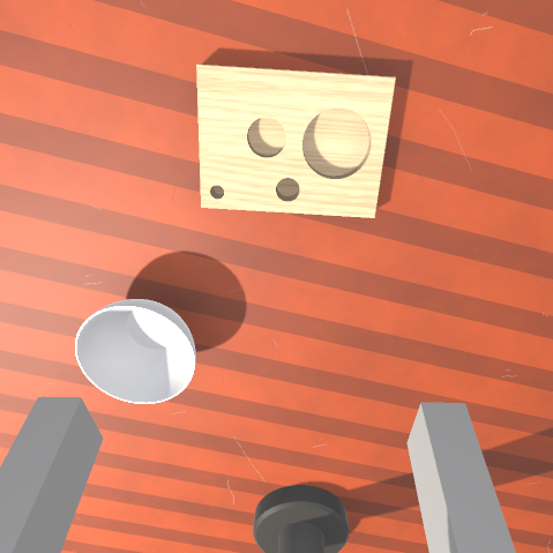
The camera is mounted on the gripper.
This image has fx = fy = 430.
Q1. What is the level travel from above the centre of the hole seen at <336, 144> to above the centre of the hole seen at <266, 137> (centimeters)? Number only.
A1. 4.2

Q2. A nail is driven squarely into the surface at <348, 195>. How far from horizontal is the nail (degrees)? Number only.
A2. 90

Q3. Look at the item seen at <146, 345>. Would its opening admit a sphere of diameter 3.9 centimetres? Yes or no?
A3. Yes

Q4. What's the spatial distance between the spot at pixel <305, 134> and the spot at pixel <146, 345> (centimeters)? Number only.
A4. 19.7

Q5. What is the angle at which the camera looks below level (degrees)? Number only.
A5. 64

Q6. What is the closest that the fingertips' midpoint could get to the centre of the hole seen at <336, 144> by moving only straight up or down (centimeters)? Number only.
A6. 5.1

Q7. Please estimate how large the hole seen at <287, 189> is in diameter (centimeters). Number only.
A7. 1.5

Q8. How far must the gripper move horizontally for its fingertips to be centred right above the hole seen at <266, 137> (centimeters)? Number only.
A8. 4.3

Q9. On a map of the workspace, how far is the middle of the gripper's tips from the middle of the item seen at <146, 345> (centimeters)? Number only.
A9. 13.7

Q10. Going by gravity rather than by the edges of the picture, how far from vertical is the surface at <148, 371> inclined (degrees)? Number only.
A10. 33

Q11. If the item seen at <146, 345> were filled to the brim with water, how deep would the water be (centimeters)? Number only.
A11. 3.8

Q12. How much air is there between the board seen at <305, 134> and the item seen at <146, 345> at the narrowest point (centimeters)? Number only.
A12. 7.1

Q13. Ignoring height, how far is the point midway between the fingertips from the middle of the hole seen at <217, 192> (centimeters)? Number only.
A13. 4.0

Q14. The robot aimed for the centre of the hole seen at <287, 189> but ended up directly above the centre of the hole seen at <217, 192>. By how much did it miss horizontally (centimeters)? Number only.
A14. 4.4

